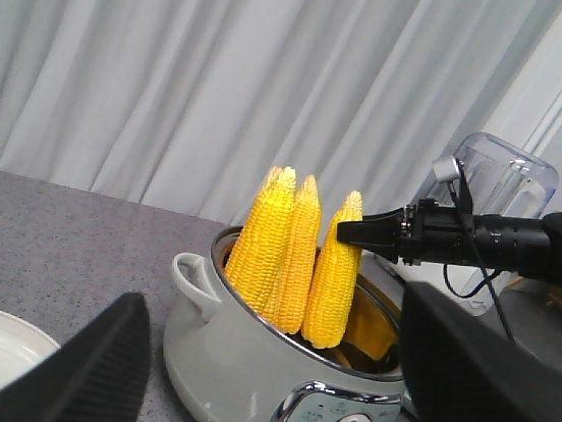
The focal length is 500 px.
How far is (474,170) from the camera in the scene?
3.552ft

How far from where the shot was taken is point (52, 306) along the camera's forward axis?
522mm

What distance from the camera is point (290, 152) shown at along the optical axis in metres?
0.910

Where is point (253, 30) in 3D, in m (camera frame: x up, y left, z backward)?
(0.276, 0.043, -0.765)

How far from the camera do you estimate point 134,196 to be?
831 mm

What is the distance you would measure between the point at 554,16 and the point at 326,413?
97.0 cm

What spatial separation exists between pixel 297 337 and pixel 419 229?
186mm

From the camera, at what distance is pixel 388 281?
42.49 inches

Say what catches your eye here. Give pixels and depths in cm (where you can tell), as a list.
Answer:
- pot [235,379]: 42.8 cm
- clear jar [499,165]

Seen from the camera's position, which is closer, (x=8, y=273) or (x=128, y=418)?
(x=128, y=418)

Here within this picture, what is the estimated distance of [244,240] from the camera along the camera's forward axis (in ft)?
1.564

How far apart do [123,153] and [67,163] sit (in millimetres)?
83

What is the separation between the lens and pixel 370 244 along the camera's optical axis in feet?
1.751

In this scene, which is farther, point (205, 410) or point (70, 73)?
point (70, 73)

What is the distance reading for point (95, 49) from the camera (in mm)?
687

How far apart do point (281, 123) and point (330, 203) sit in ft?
0.773

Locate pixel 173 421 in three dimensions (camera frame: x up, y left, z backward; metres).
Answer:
(-0.191, 0.097, -0.466)

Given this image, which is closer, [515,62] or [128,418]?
[128,418]
